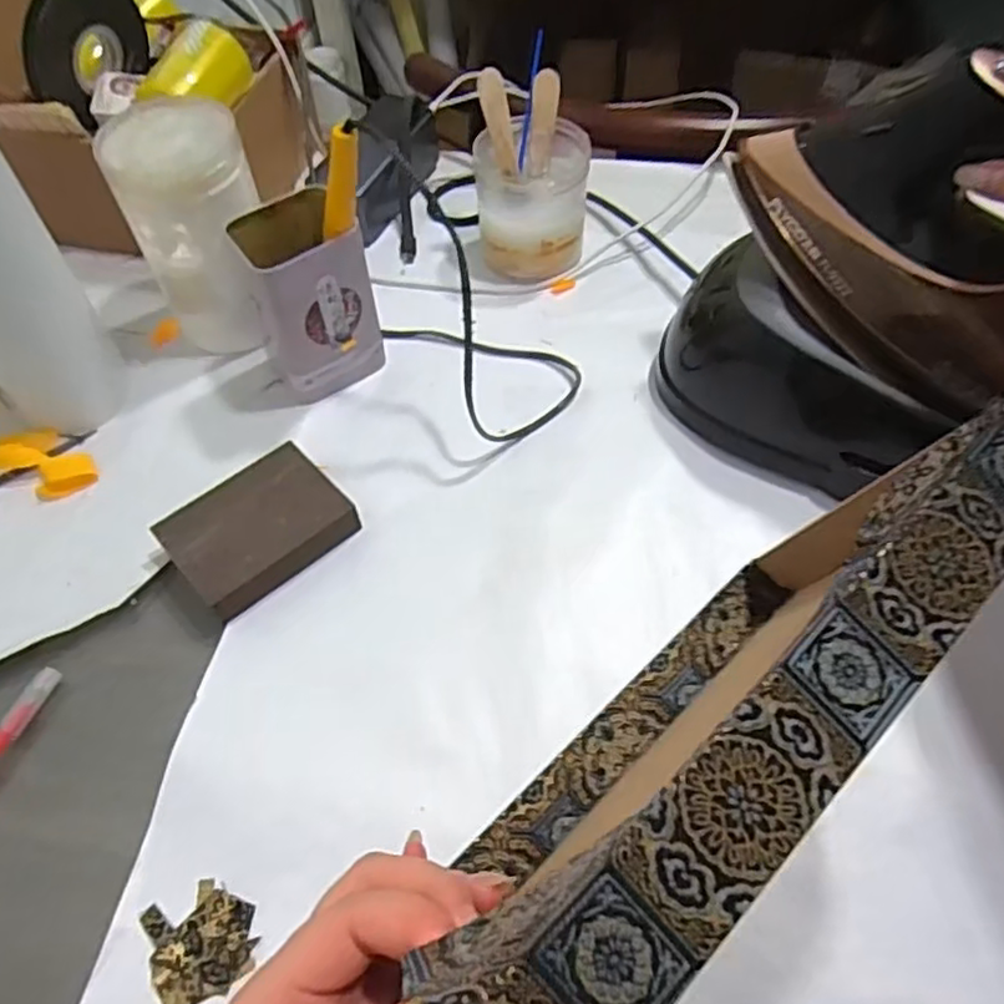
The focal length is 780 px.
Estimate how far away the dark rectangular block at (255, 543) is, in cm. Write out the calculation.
Edges: (183, 578), (330, 480)
Actual span ≈ 10.4 cm
Span in pixels = √((330 - 183)² + (578 - 480)²) = 177 px
Depth = focal length · actual span / span in pixels = 780 · 10.4 / 177 = 45.8 cm
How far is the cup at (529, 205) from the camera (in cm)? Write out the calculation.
Edges: (559, 117), (558, 275)
Actual span ≈ 11.9 cm
Span in pixels = √((559 - 558)² + (275 - 117)²) = 158 px
Depth = focal length · actual span / span in pixels = 780 · 11.9 / 158 = 58.7 cm
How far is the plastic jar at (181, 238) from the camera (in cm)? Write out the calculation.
Edges: (154, 98), (237, 353)
Actual span ≈ 18.2 cm
Span in pixels = √((237 - 154)² + (353 - 98)²) = 268 px
Depth = focal length · actual span / span in pixels = 780 · 18.2 / 268 = 53.0 cm
